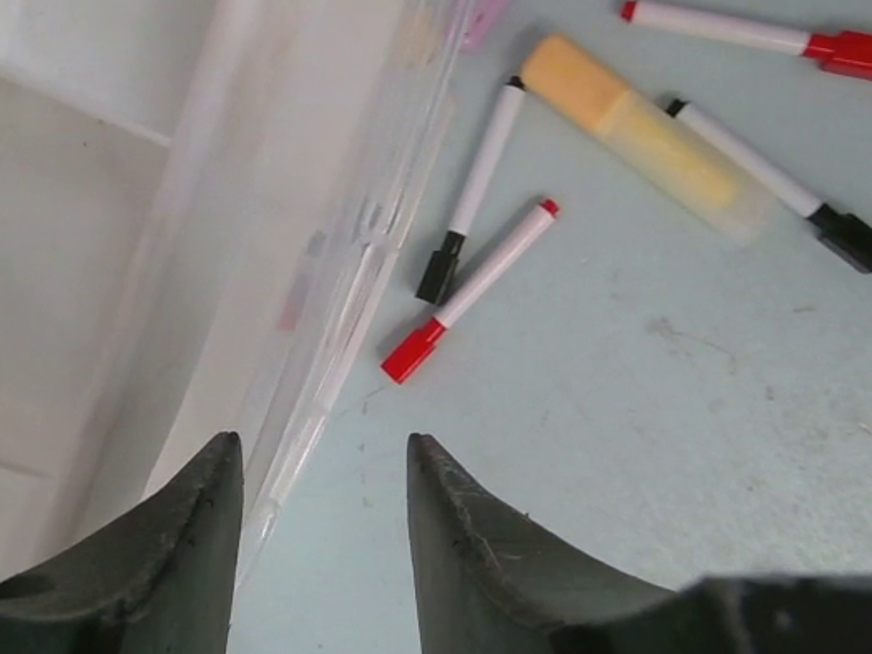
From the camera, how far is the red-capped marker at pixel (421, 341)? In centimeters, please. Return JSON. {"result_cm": 32.4}
